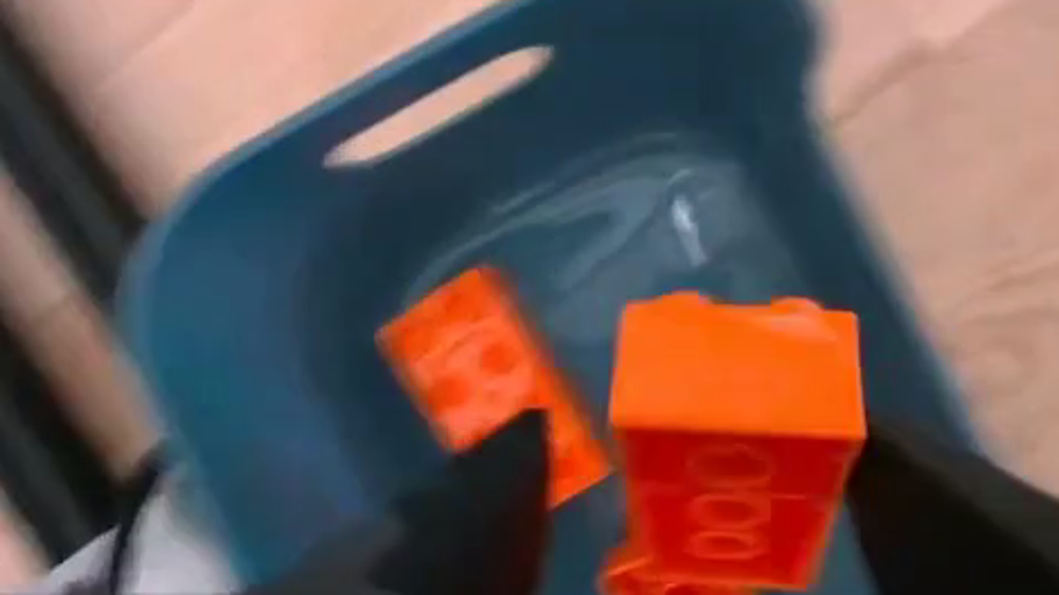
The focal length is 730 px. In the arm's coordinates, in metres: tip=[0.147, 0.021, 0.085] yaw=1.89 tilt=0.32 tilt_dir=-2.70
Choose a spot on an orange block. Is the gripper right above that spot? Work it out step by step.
Orange block: at (737, 436)
Spot straight below the gripper: (700, 439)
Offset right in the image ≈ 0.004 m
Offset up in the image ≈ 0.003 m
Image right, in the arm's axes = (cos(yaw), sin(yaw)) = (cos(1.89), sin(1.89)) = (-0.314, 0.949)
Image up, in the arm's axes = (-sin(yaw), cos(yaw)) = (-0.949, -0.314)
Move = offset right · image right + offset up · image up = 0.004 · (-0.314, 0.949) + 0.003 · (-0.949, -0.314) = (-0.004, 0.003) m
New position = tip + move = (0.147, 0.021) + (-0.004, 0.003) = (0.143, 0.024) m
Length of the move = √((-0.004)² + 0.003²) = 0.005 m
Lined up (within 0.02 m)? 0.005 < 0.02, so yes
